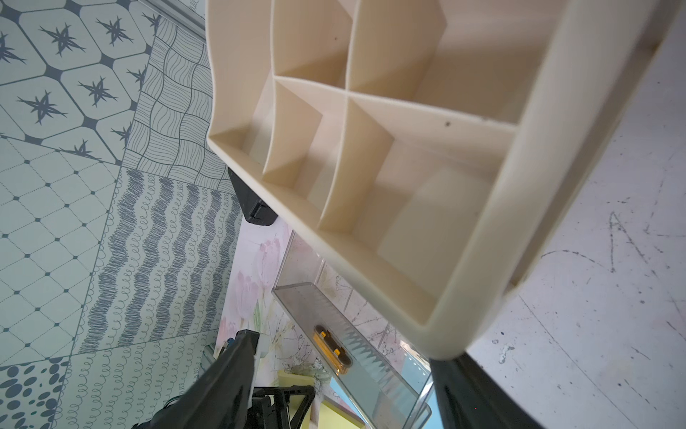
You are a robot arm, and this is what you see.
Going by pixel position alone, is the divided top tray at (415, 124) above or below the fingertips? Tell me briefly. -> In the photo, the divided top tray at (415, 124) is above the fingertips.
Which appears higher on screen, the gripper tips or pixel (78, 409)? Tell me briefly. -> In the shot, the gripper tips appear higher than pixel (78, 409).
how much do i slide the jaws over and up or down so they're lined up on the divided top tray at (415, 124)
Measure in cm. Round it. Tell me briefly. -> 2cm to the right and 8cm up, roughly.
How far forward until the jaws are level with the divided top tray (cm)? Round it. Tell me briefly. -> About 2cm, forward only.
